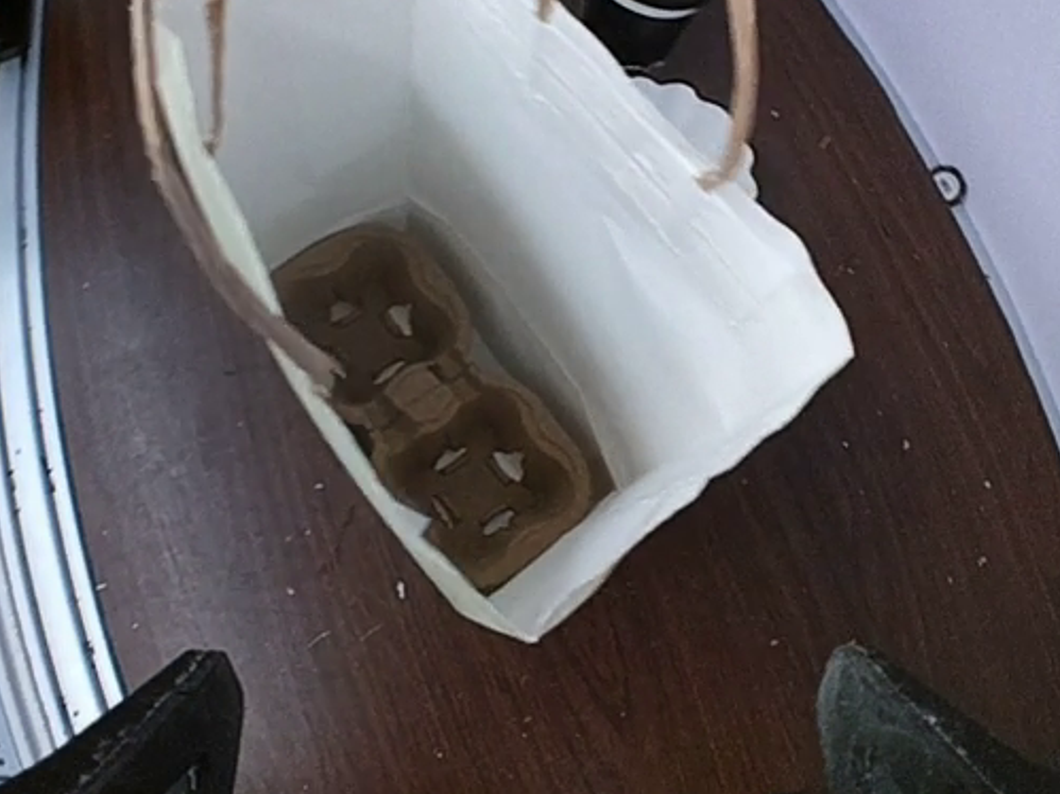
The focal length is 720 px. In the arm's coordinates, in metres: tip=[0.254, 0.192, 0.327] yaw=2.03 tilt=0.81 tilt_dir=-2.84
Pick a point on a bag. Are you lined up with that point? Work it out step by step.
Bag: at (391, 71)
Going straight down, the gripper lands at: (440, 623)
Error right in the picture ≈ -0.033 m
Error up in the picture ≈ 0.228 m
Picture right, in the arm's axes = (cos(yaw), sin(yaw)) = (cos(2.03), sin(2.03)) = (-0.443, 0.896)
Picture up, in the arm's axes = (-sin(yaw), cos(yaw)) = (-0.896, -0.443)
Move = error right × picture right + error up × picture up = -0.033 × (-0.443, 0.896) + 0.228 × (-0.896, -0.443) = (-0.190, -0.131) m
Goal = tip + move = (0.254, 0.192) + (-0.190, -0.131) = (0.064, 0.061) m
Length of the move = √((-0.190)² + (-0.131)²) = 0.231 m
Lined up (within 0.02 m)? 0.231 ≥ 0.02, so no
